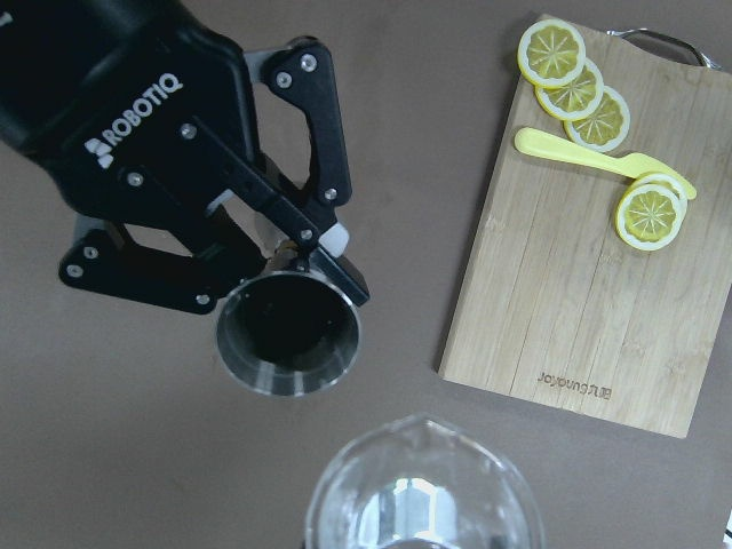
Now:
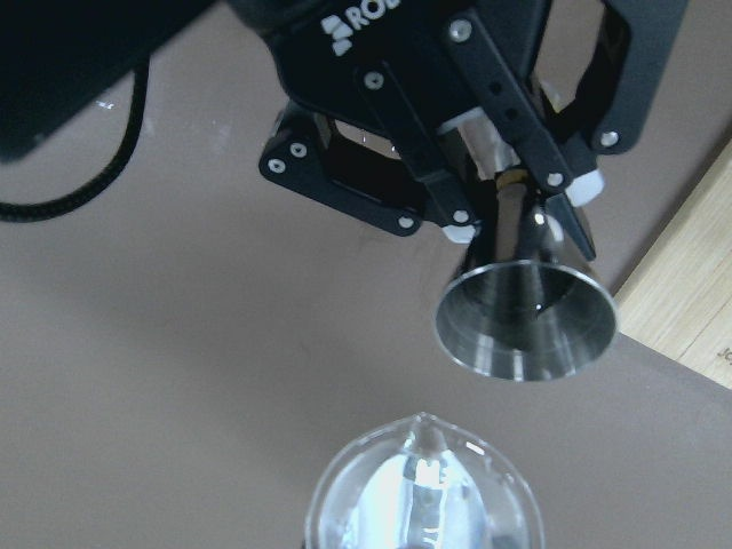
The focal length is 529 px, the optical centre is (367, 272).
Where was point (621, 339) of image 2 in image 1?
[460, 389]
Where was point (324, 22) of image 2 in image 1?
[87, 144]
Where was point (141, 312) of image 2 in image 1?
out of view
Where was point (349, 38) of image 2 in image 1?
[110, 153]
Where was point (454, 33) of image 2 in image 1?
[184, 134]
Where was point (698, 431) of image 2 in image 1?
[554, 457]
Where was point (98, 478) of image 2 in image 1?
out of view
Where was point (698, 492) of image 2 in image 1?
[578, 518]
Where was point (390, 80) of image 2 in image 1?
[148, 177]
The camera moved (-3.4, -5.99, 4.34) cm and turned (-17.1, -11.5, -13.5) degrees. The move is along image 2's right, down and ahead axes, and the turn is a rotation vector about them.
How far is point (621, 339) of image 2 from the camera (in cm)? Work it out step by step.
Same point in image 1: (460, 389)
Lens distortion: small
Without the rotation = (460, 389) rotated by (17.1, 11.5, 13.5) degrees = (558, 264)
Disparity in y = 264 - 339 = -75 px
Pixels from centre = 264 - 272 = -8 px
Depth = (focal length * move down - pixels from centre * move ahead) / disparity = (529 * (-5.99) - (-8) * 4.34) / (-75) = (-3168.71 - (-34.72)) / (-75) = -3133.99 / (-75) = 41.8 cm
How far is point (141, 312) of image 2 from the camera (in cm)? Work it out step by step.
Same point in image 1: out of view, so can't triangulate
Depth ≈ 49.4 cm
